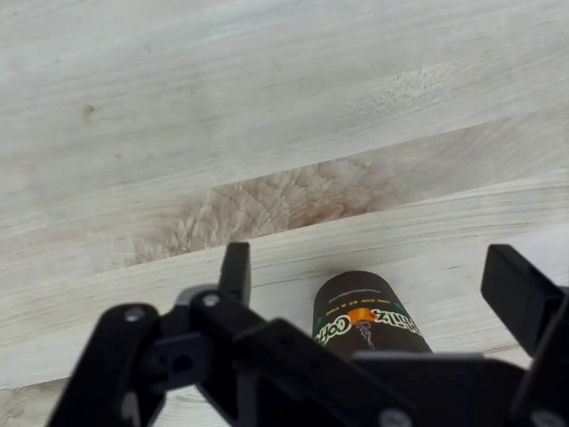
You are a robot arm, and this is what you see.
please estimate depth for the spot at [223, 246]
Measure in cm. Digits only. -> 30.3
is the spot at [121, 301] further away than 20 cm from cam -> Yes
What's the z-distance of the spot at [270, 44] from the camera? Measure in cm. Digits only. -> 24.7
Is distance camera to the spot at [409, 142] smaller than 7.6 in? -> No
